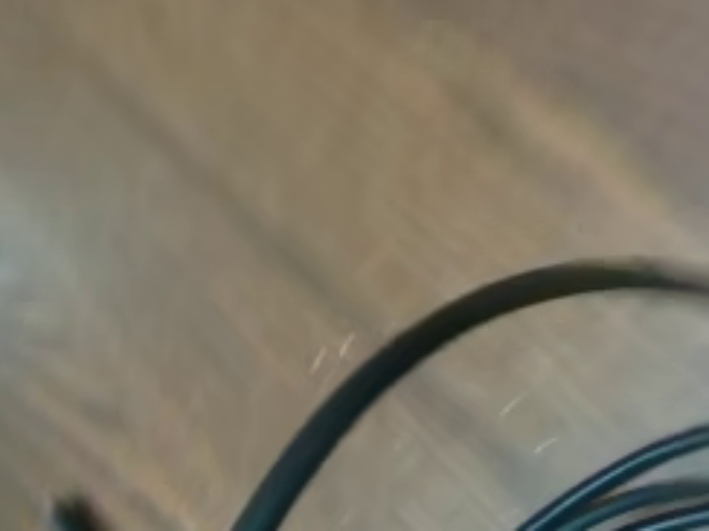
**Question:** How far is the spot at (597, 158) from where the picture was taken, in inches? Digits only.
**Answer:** 9.5

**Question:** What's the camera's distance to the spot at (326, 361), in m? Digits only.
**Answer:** 0.278

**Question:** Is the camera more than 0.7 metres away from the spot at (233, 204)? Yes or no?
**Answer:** no

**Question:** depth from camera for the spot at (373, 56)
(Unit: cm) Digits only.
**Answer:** 28.7

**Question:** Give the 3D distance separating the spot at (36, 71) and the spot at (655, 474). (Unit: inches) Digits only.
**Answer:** 11.5

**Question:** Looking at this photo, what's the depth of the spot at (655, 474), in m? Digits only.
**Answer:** 0.221

